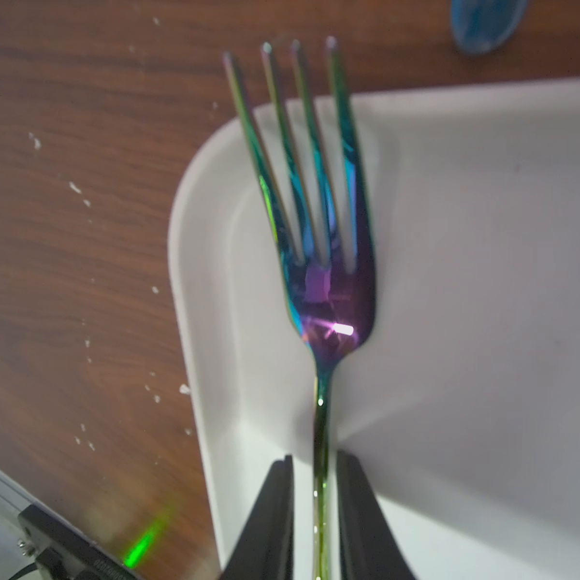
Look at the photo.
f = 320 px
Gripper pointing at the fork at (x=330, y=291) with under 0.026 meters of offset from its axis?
No
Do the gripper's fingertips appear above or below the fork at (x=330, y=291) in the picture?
Below
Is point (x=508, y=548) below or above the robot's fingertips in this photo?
Below
